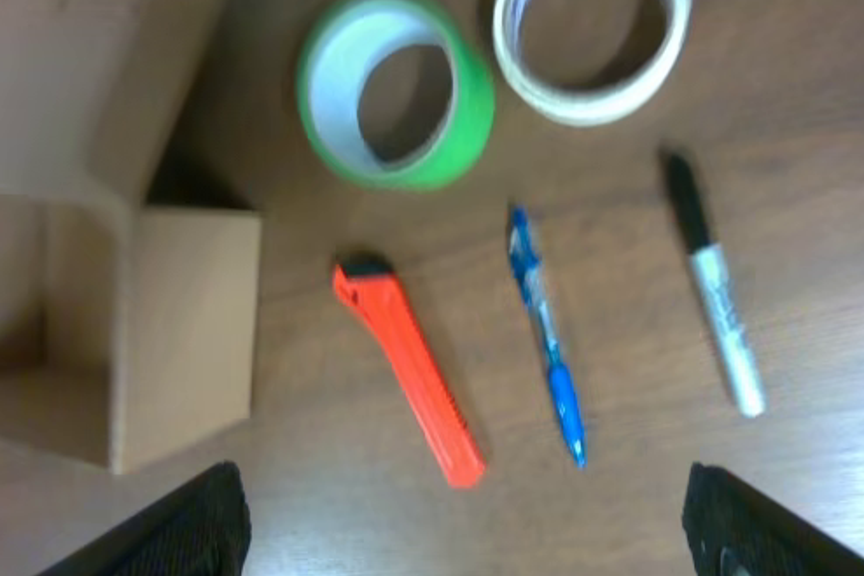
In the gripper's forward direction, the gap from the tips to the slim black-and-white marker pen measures 185 millimeters.
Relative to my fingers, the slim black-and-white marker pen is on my right.
